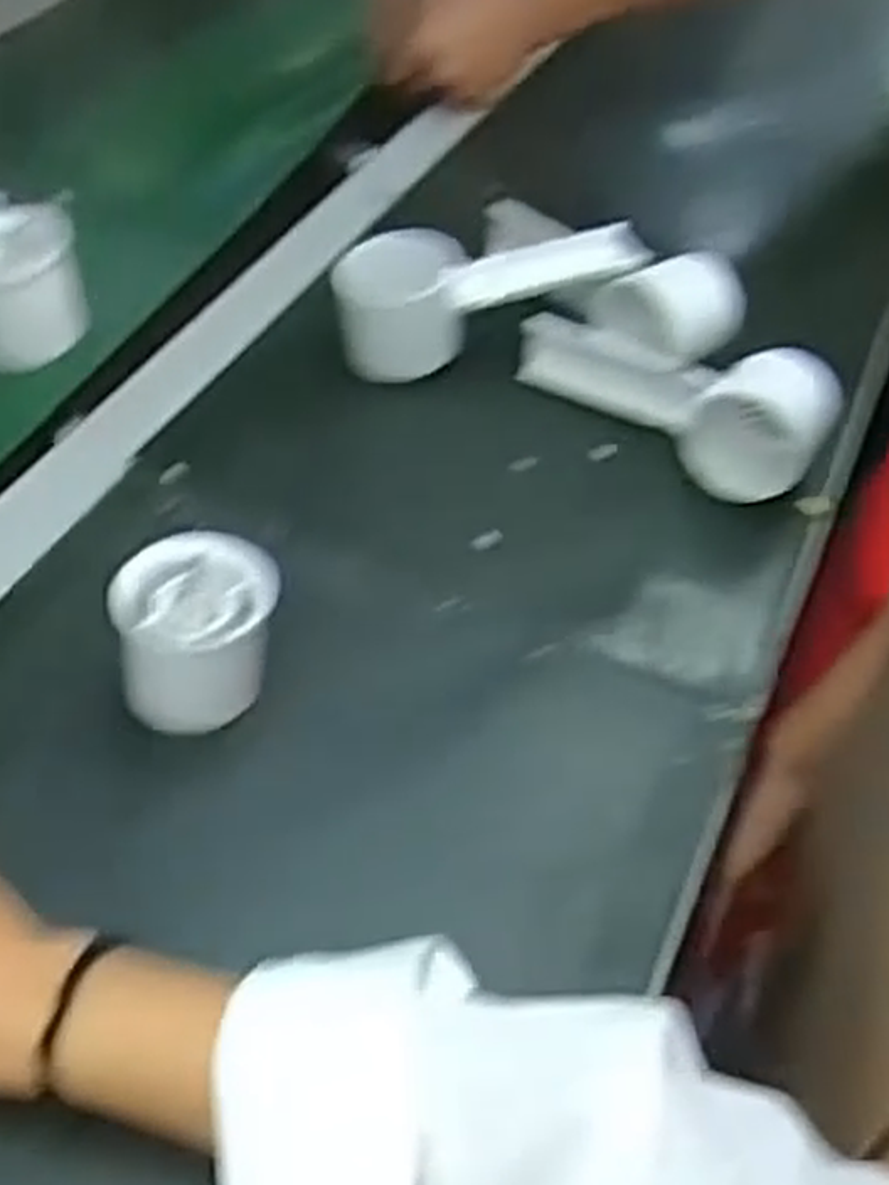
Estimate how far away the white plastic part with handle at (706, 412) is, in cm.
66.0
